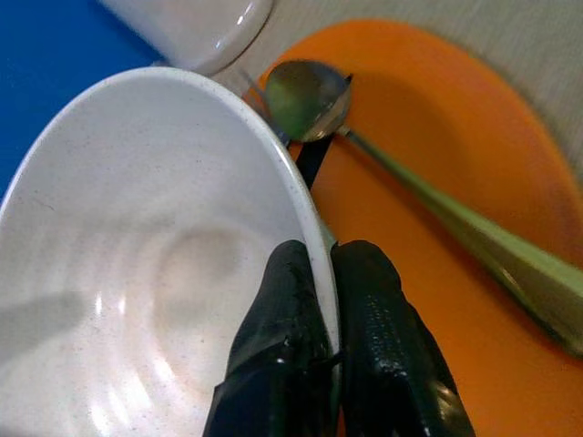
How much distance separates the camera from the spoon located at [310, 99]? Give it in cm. Estimated at 18.6cm.
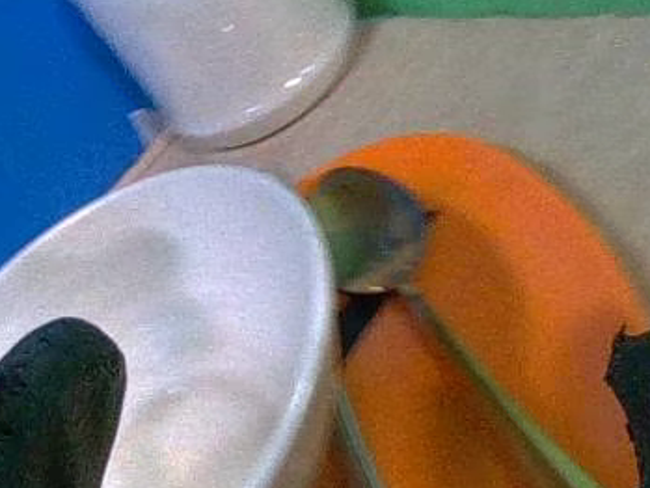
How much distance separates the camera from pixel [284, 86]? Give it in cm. Estimated at 36.2cm.
